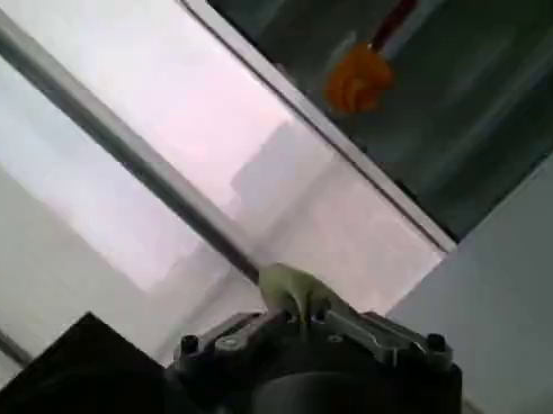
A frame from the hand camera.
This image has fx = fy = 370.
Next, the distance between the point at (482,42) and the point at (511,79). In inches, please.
I get 13.4 inches.
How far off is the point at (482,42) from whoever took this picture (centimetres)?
Estimated at 138.4 centimetres.
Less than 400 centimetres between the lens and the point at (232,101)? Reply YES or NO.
YES.
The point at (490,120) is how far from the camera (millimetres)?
1070 millimetres, roughly.
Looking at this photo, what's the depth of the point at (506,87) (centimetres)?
Roughly 112.1 centimetres from the viewpoint.
